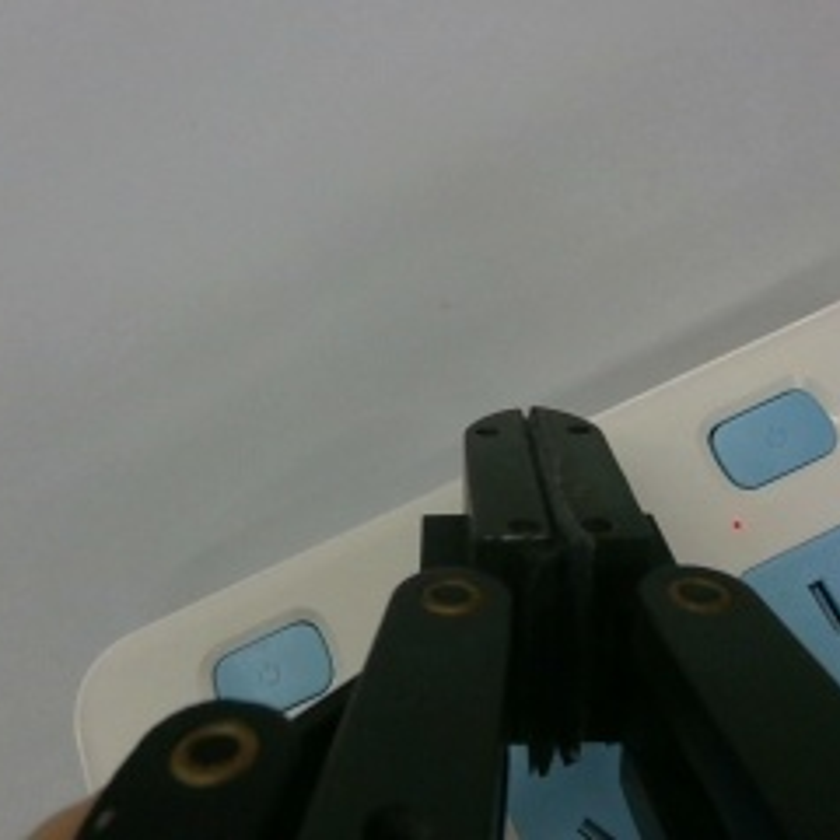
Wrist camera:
If the blue switch must end up exactly halfway across the photo, which way does it travel, left or right?
Left
To move the blue switch toward the frame edge it is already nearest, should the wrist yaw left or right?
Left
